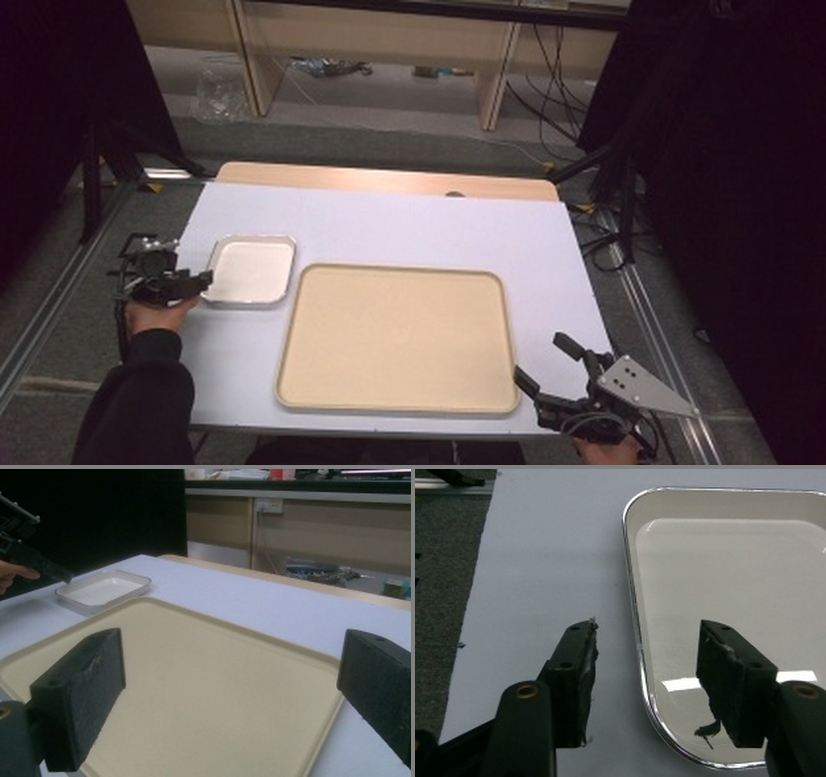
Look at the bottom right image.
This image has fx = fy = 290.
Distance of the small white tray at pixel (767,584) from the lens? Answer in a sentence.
The camera is 17.7cm from the small white tray at pixel (767,584).
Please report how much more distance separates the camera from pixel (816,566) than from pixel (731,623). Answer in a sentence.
Pixel (816,566) sits 2.5cm further back.
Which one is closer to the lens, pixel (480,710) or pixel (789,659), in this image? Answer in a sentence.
That's pixel (480,710).
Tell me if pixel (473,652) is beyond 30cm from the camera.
no
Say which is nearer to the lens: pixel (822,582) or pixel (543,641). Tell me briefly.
Pixel (543,641).
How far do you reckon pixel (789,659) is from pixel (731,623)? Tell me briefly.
Just about 3.6cm.
